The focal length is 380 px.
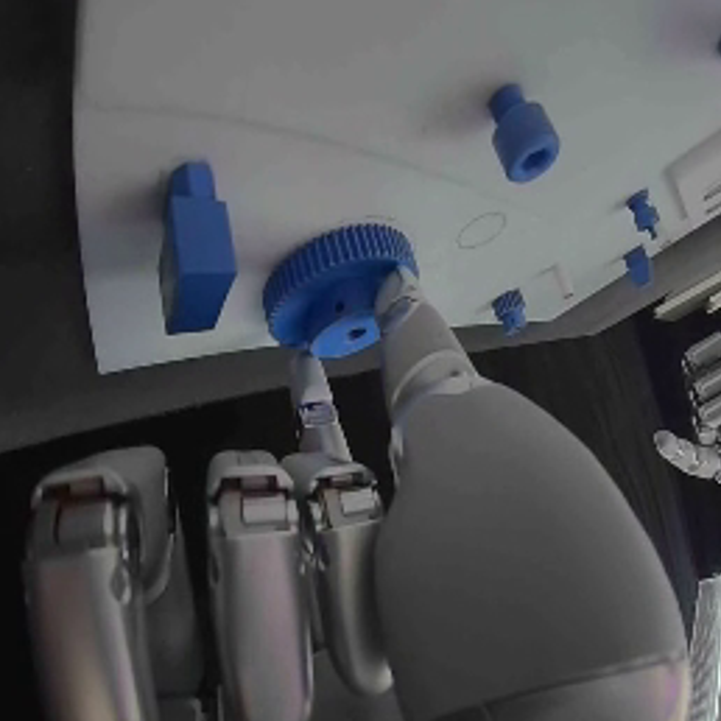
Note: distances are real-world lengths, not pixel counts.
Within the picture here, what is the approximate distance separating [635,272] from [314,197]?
26.5 centimetres

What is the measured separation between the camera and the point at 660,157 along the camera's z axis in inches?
5.13

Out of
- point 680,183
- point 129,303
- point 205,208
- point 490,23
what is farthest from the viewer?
point 680,183

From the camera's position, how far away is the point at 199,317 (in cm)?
8.3

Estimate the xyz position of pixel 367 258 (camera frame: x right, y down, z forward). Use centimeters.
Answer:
(0.2, -2.6, 11.9)

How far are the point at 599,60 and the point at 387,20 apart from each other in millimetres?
53

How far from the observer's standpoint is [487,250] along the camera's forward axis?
17.1cm

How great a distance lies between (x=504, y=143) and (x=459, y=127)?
0.014 meters

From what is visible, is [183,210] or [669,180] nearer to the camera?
[183,210]

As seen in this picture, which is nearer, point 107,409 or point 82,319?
point 82,319

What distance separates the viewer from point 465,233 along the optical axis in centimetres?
15.0

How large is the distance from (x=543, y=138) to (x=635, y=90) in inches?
1.88

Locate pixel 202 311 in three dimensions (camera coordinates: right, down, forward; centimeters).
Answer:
(-3.6, -0.9, 8.2)

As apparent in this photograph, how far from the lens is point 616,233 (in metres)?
0.204

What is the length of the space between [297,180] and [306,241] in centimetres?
2.6

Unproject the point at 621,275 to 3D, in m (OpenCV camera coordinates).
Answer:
(0.246, -0.072, 0.302)

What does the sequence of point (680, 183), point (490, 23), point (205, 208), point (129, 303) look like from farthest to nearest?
point (680, 183)
point (129, 303)
point (205, 208)
point (490, 23)

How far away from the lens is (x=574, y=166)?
0.368ft

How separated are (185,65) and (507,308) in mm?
224

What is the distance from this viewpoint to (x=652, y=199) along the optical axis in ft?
0.558

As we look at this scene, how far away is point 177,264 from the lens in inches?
2.77

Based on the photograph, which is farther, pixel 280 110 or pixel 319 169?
pixel 319 169

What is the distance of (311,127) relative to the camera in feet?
0.220
